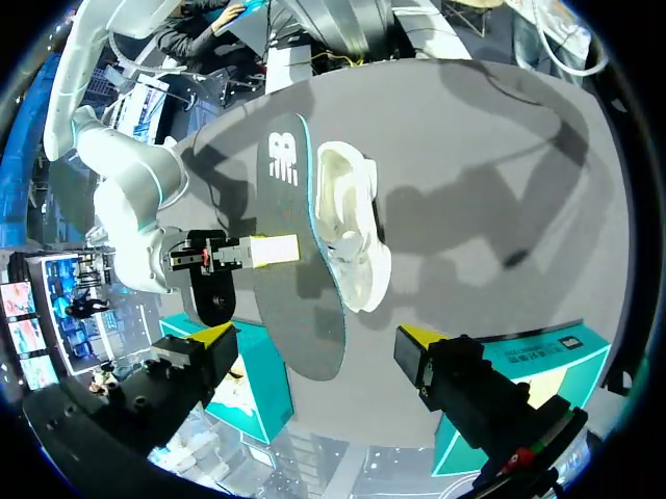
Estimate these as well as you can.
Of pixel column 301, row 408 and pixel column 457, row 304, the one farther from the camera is pixel column 301, row 408.
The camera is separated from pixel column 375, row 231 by 0.330m.
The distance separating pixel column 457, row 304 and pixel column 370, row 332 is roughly 0.180m.
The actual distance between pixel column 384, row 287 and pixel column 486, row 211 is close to 0.238m.
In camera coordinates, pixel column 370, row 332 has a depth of 0.415m.
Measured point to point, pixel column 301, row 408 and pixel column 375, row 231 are 0.521m apart.
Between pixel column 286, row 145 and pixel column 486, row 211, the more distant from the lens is pixel column 486, row 211.
